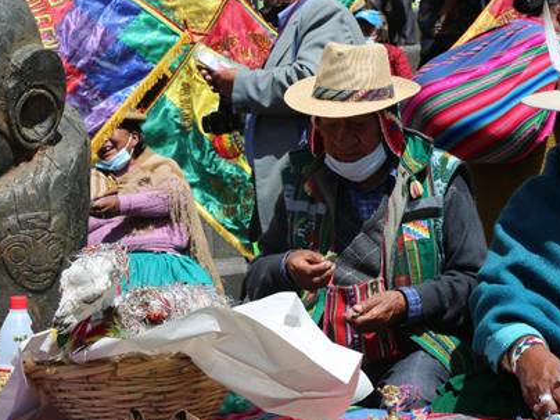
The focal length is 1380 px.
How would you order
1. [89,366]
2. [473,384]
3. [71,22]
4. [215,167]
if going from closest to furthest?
[89,366]
[473,384]
[71,22]
[215,167]

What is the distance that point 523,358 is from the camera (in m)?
3.22

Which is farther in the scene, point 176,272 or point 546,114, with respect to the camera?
point 176,272

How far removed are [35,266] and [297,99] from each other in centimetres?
96

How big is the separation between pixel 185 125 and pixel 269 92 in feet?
9.15

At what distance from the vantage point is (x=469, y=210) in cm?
421

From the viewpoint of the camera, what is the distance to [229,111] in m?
6.36

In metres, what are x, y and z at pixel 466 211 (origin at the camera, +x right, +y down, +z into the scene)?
(0.57, 0.00, 4.19)

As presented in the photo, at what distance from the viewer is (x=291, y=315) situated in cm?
297

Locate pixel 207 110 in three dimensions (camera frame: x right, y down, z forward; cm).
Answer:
(-43, -59, 813)

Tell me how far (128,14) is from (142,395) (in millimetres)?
3837

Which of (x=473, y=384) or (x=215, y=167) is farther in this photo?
(x=215, y=167)

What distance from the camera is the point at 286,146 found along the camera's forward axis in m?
5.50

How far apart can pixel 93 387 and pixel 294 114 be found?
2.66 metres

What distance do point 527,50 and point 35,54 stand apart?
1.73 m

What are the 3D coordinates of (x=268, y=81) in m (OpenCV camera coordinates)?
(-0.05, -0.50, 5.35)

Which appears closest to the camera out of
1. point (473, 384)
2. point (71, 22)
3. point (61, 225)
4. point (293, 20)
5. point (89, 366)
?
point (89, 366)

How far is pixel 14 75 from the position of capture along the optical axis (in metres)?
4.24

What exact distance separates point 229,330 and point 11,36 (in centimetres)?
175

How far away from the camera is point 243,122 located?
23.2 ft

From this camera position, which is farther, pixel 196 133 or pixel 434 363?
pixel 196 133

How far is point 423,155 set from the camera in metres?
4.22

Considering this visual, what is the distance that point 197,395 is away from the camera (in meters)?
3.06
